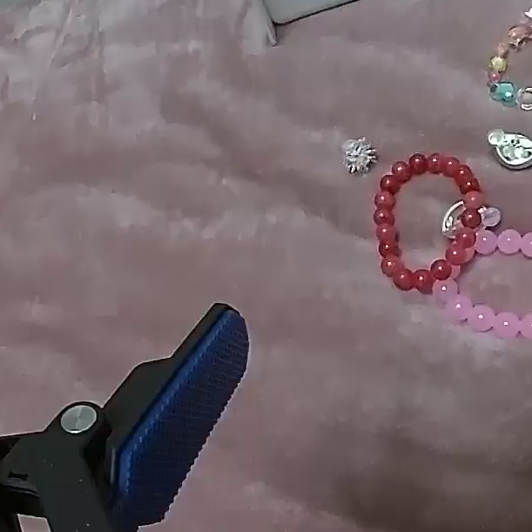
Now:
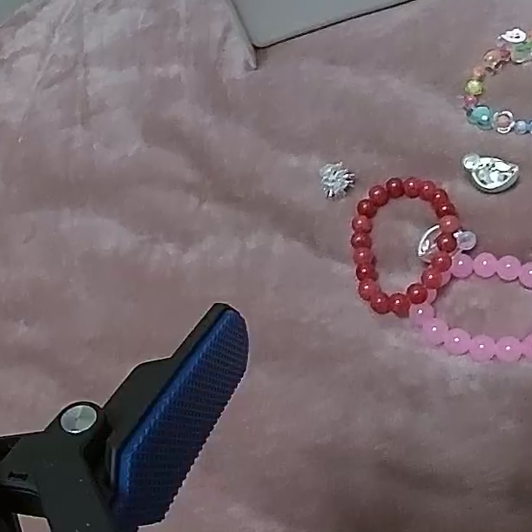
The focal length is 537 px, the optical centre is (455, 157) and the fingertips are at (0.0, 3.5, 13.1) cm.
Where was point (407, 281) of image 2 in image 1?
[430, 257]
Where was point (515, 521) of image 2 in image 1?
out of view
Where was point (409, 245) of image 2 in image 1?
[433, 222]
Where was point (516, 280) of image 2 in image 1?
out of view
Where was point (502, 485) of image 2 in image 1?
[524, 464]
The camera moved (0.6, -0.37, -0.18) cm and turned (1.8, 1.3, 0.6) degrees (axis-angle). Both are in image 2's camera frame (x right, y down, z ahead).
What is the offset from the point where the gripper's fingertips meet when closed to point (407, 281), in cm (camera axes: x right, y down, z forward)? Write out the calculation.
Match in image 1: (430, 257)
Lens distortion: too large to triangulate
Depth by eye ≈ 25.1 cm
Right of the camera ≈ -2.3 cm
Down from the camera ≈ 6.0 cm
Offset = (right, down, depth) − fingertips = (-2.3, 6.0, 25.1) − (0.0, 3.5, 13.1) = (-2.3, 2.5, 12.0) cm
Would closing now pinch that exact spot? no
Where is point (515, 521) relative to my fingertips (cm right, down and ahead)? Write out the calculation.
Match in image 1: out of view, so can't triangulate
Depth by eye ≈ 17.5 cm
Right of the camera ≈ 2.3 cm
Down from the camera ≈ 14.3 cm
Offset = (right, down, depth) − fingertips = (2.3, 14.3, 17.5) − (0.0, 3.5, 13.1) = (2.3, 10.8, 4.4) cm
Would closing now pinch that exact spot? no
